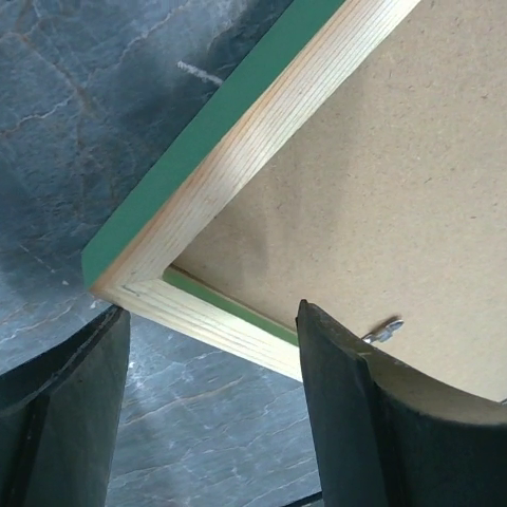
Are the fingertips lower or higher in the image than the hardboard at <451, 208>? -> Lower.
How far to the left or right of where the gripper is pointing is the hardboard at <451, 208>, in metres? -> 0.095 metres right.
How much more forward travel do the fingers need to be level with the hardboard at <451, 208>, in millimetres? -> 50 millimetres.
